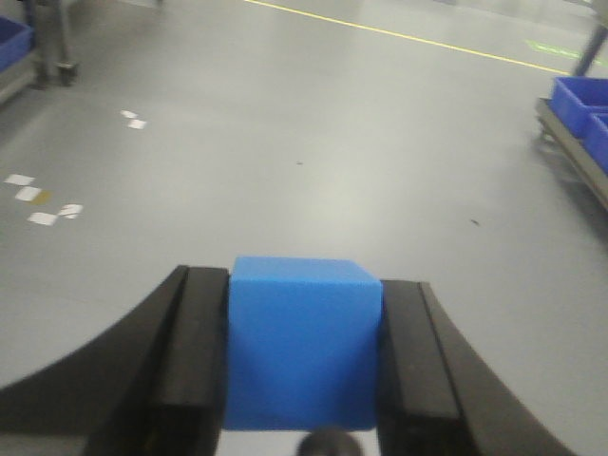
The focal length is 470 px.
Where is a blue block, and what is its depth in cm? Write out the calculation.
Position in the image: (305, 317)
Opposite edges: (300, 428), (306, 259)
Span in the image = √((306 − 300)² + (428 − 259)²) = 169 px
Physical span ≈ 4.0 cm
Depth = focal length × physical span ÷ span in the image = 470 × 4.0 ÷ 169 = 11.1 cm
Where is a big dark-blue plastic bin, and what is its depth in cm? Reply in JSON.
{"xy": [579, 97], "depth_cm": 214.9}
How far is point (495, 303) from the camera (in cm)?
147.6
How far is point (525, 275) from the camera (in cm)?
161.3
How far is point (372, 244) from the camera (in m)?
1.580
